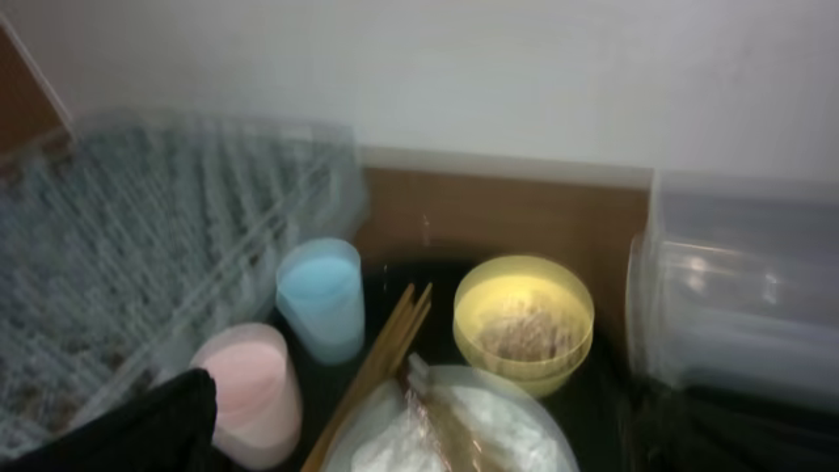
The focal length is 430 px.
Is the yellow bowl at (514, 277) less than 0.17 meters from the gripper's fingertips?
nope
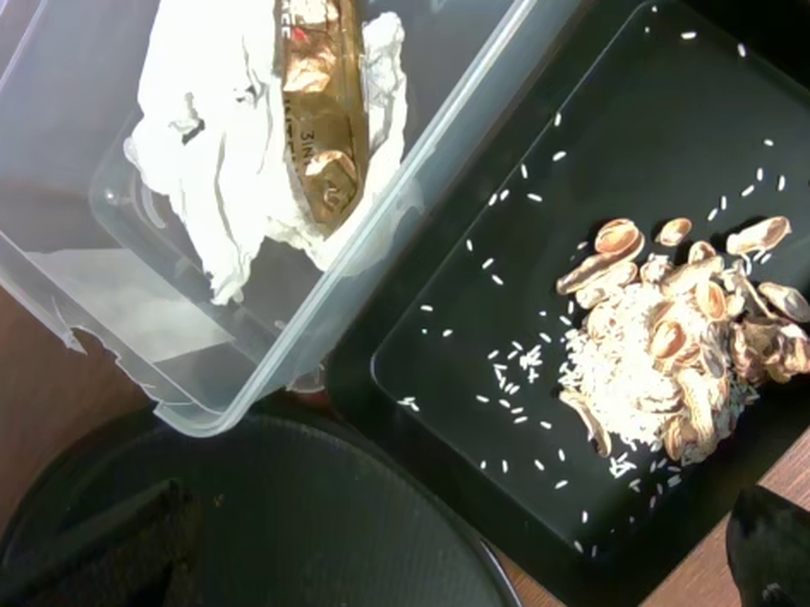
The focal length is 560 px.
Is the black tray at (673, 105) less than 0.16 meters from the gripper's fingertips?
nope
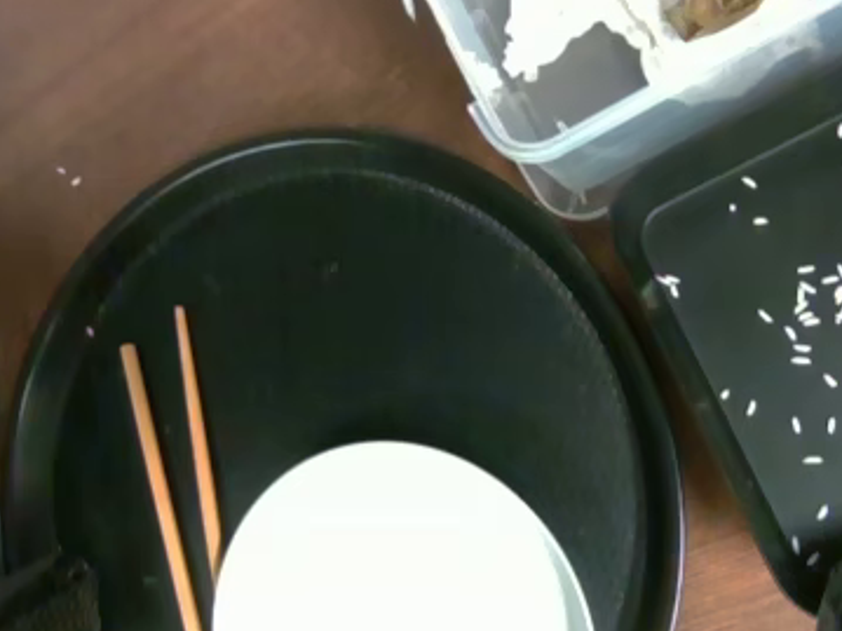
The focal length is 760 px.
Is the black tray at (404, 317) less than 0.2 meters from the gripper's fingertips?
nope
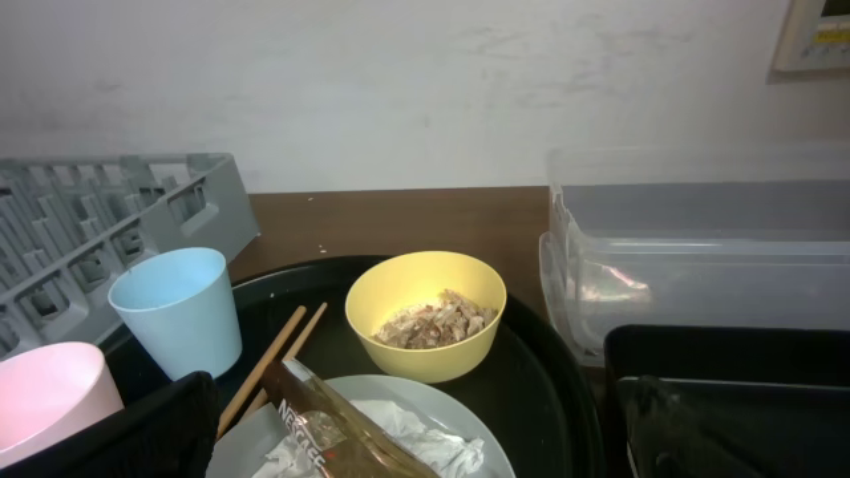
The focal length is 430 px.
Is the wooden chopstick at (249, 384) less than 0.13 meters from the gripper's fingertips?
nope
